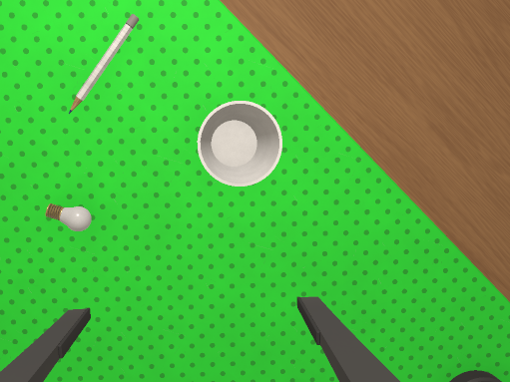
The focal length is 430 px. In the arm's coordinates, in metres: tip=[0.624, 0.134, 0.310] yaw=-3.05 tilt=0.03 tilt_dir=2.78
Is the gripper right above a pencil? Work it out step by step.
Pencil: at (105, 61)
Spot straight below the gripper: (198, 191)
Gap right in the picture ≈ -0.095 m
Gap up in the picture ≈ 0.153 m
Picture right, in the arm's axes = (cos(yaw), sin(yaw)) = (cos(-3.05), sin(-3.05)) = (-0.996, -0.091)
Picture up, in the arm's axes = (-sin(yaw), cos(yaw)) = (0.091, -0.996)
Move = gap right × picture right + gap up × picture up = -0.095 × (-0.996, -0.091) + 0.153 × (0.091, -0.996) = (0.109, -0.144) m
Goal = tip + move = (0.624, 0.134) + (0.109, -0.144) = (0.733, -0.010) m
Length of the move = √(0.109² + (-0.144)²) = 0.181 m
Lined up (within 0.02 m)? 0.181 ≥ 0.02, so no
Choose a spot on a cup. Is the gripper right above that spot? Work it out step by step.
Cup: at (240, 143)
Spot straight below the gripper: (198, 191)
Gap right in the picture ≈ 0.052 m
Gap up in the picture ≈ 0.054 m
Picture right, in the arm's axes = (cos(yaw), sin(yaw)) = (cos(-3.05), sin(-3.05)) = (-0.996, -0.091)
Picture up, in the arm's axes = (-sin(yaw), cos(yaw)) = (0.091, -0.996)
Move = gap right × picture right + gap up × picture up = 0.052 × (-0.996, -0.091) + 0.054 × (0.091, -0.996) = (-0.047, -0.059) m
Goal = tip + move = (0.624, 0.134) + (-0.047, -0.059) = (0.577, 0.075) m
Length of the move = √((-0.047)² + (-0.059)²) = 0.075 m
Lined up (within 0.02 m)? 0.075 ≥ 0.02, so no
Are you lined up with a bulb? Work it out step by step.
Bulb: at (70, 216)
Spot straight below the gripper: (198, 191)
Gap right in the picture ≈ -0.146 m
Gap up in the picture ≈ -0.018 m
Picture right, in the arm's axes = (cos(yaw), sin(yaw)) = (cos(-3.05), sin(-3.05)) = (-0.996, -0.091)
Picture up, in the arm's axes = (-sin(yaw), cos(yaw)) = (0.091, -0.996)
Move = gap right × picture right + gap up × picture up = -0.146 × (-0.996, -0.091) + (-0.018) × (0.091, -0.996) = (0.144, 0.031) m
Goal = tip + move = (0.624, 0.134) + (0.144, 0.031) = (0.768, 0.165) m
Length of the move = √(0.144² + 0.031²) = 0.147 m
Lined up (within 0.02 m)? 0.147 ≥ 0.02, so no
